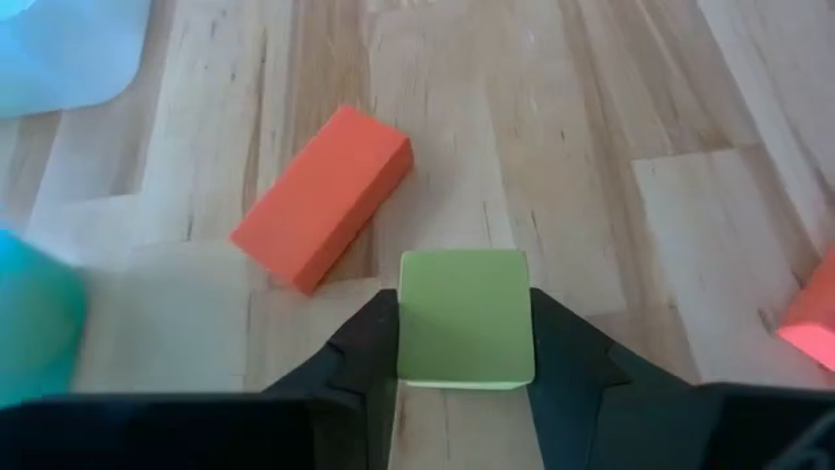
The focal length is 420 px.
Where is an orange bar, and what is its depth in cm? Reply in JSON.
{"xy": [296, 230], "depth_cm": 13.2}
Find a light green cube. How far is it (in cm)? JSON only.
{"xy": [465, 289], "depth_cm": 9.7}
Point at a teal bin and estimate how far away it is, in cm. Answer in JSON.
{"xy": [42, 286], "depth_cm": 12.5}
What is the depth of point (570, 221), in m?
0.138
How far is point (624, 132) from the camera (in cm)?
14.8
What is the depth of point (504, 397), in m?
0.120
